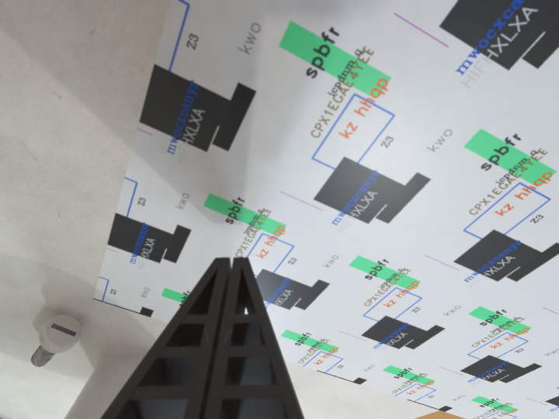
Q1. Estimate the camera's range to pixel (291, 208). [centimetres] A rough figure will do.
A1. 11

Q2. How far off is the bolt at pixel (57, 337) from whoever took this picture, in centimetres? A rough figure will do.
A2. 16

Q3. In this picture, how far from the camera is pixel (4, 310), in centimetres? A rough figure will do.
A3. 17

